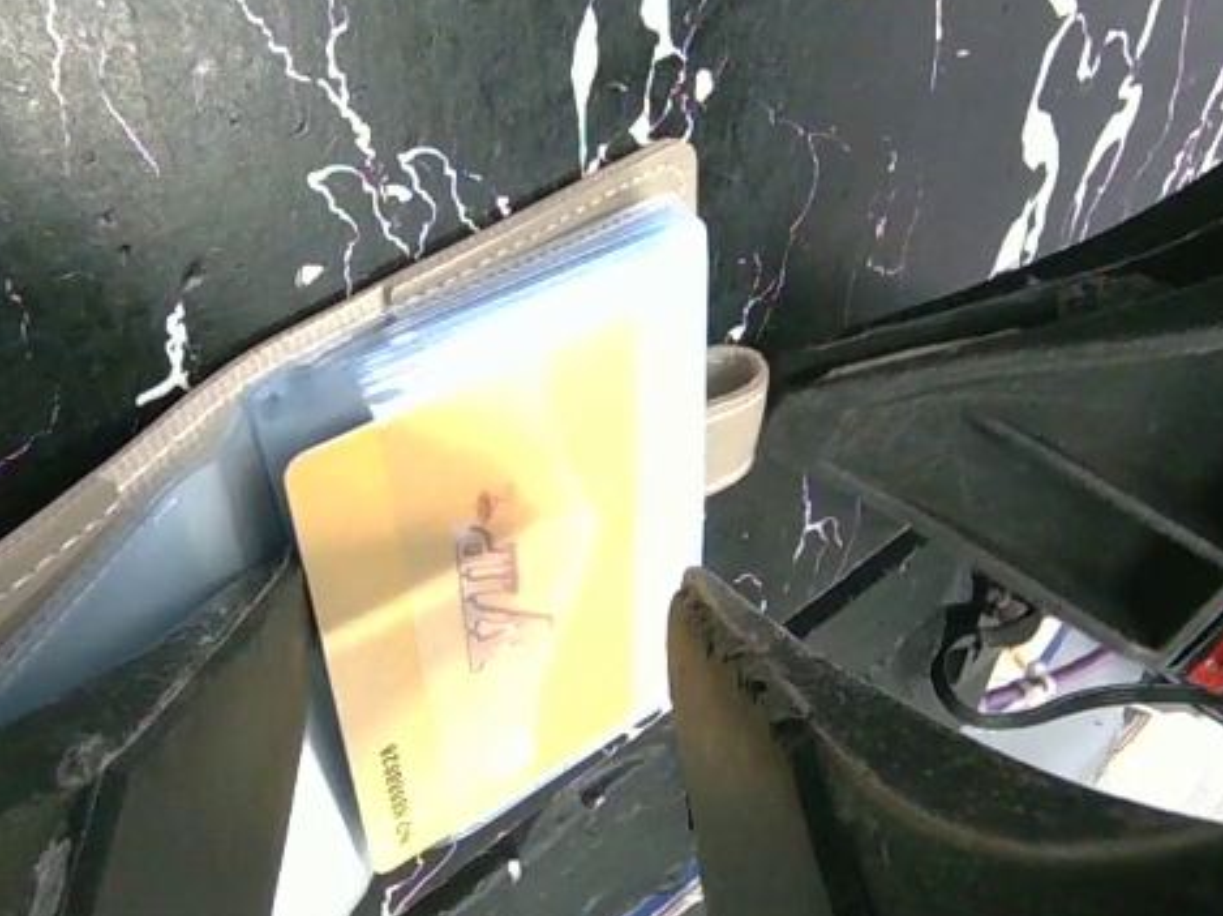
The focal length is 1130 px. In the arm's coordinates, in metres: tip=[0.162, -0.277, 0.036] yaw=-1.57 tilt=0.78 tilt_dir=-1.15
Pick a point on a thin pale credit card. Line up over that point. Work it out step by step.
Thin pale credit card: pixel (460, 504)
Where the gripper would land: (438, 548)
Gap right in the image ≈ 0.004 m
Gap up in the image ≈ 0.006 m
Image right, in the arm's axes = (cos(yaw), sin(yaw)) = (cos(-1.57), sin(-1.57)) = (0.001, -1.000)
Image up, in the arm's axes = (-sin(yaw), cos(yaw)) = (1.000, 0.001)
Move = gap right · image right + gap up · image up = 0.004 · (0.001, -1.000) + 0.006 · (1.000, 0.001) = (0.006, -0.004) m
Target = tip + move = (0.162, -0.277) + (0.006, -0.004) = (0.168, -0.281) m
Distance to move = √(0.006² + (-0.004)²) = 0.007 m
Lined up before the move (within 0.02 m)? 0.007 < 0.02, so yes
